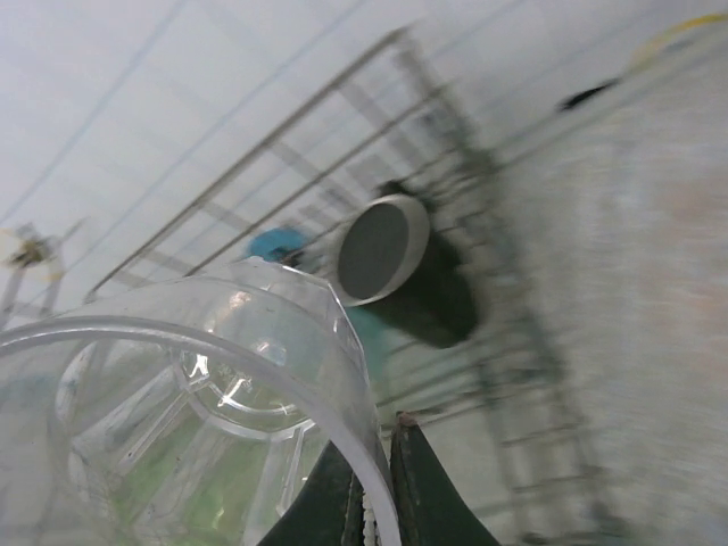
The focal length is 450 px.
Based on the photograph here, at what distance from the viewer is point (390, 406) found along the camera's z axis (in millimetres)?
407

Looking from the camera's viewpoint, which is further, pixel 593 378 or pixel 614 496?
pixel 593 378

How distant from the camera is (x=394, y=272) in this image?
10.78 inches

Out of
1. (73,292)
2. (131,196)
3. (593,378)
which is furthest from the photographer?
(73,292)

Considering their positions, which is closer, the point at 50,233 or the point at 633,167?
the point at 633,167

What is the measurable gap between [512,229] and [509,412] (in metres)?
0.16

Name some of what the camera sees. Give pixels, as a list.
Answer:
- clear glass [205, 398]

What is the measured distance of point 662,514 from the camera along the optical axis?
0.26 m

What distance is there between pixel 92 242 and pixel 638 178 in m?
0.59

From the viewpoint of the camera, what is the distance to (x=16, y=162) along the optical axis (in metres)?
0.44

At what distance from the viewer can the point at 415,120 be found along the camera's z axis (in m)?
0.43

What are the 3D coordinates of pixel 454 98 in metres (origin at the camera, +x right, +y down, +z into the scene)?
(0.080, -0.163, 0.414)

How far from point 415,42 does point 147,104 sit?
0.795ft

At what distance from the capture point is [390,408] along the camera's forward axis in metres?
0.41

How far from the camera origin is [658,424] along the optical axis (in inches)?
10.90

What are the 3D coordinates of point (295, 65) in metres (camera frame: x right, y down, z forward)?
(-0.062, -0.177, 0.376)

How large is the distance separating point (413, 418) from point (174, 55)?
1.185 feet

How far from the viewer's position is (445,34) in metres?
0.36
